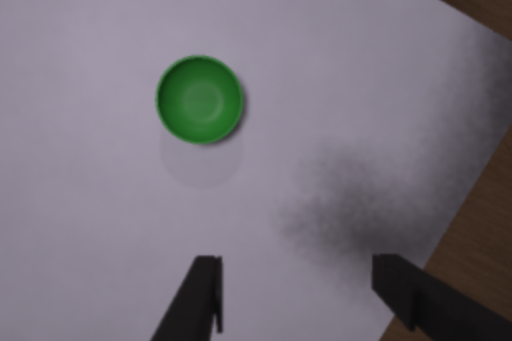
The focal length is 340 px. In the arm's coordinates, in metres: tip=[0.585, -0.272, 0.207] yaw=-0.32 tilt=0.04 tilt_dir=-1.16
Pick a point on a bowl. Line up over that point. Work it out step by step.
Bowl: at (198, 99)
Going straight down, the gripper lands at: (240, 162)
Error right in the image ≈ -0.050 m
Error up in the image ≈ 0.076 m
Image right, in the arm's axes = (cos(yaw), sin(yaw)) = (cos(-0.32), sin(-0.32)) = (0.949, -0.315)
Image up, in the arm's axes = (-sin(yaw), cos(yaw)) = (0.315, 0.949)
Move = error right · image right + error up · image up = -0.050 · (0.949, -0.315) + 0.076 · (0.315, 0.949) = (-0.024, 0.088) m
New position = tip + move = (0.585, -0.272) + (-0.024, 0.088) = (0.561, -0.184) m
Distance to move = √((-0.024)² + 0.088²) = 0.091 m
Lined up already (within 0.02 m)? 0.091 ≥ 0.02, so no
